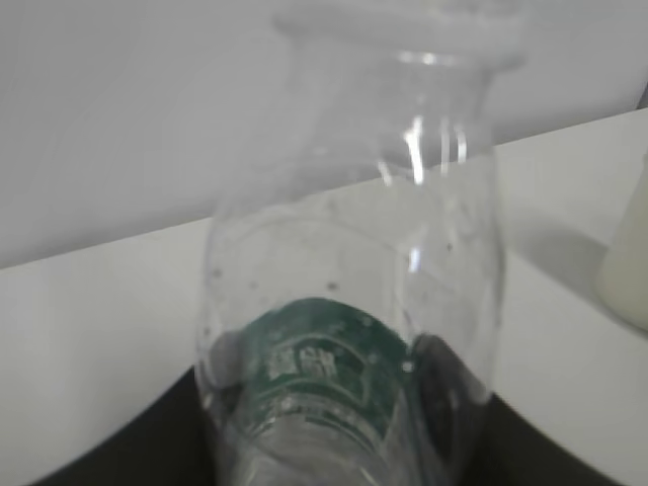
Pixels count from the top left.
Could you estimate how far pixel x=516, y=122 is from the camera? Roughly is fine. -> around 53 centimetres
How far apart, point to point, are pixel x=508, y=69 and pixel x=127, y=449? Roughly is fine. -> around 48 centimetres
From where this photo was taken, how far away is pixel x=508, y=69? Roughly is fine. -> around 47 centimetres
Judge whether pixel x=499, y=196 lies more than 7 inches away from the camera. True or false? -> true
